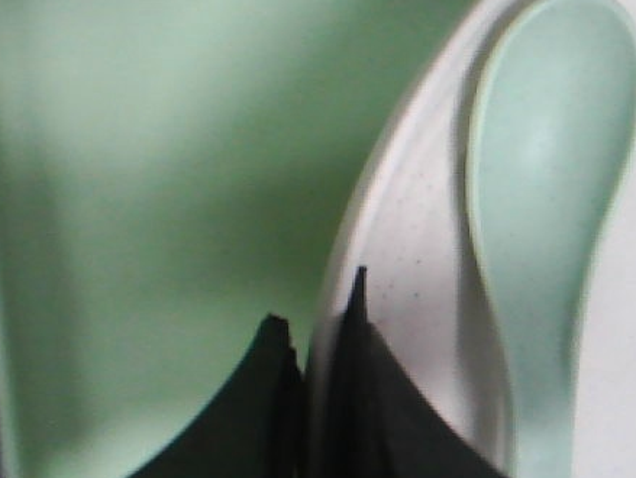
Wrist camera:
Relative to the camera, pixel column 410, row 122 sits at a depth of 13 cm.
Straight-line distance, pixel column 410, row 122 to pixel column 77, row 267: 8 cm.
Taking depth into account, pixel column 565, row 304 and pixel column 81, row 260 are 12 cm apart.
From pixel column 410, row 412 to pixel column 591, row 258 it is 11 cm.
